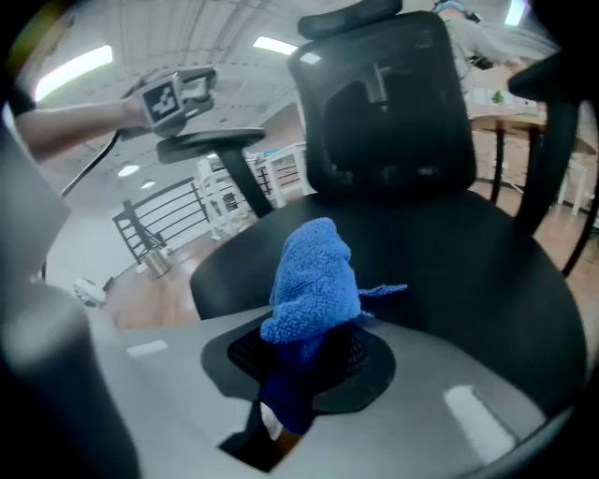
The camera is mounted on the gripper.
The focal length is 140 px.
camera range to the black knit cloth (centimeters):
no black knit cloth in this image
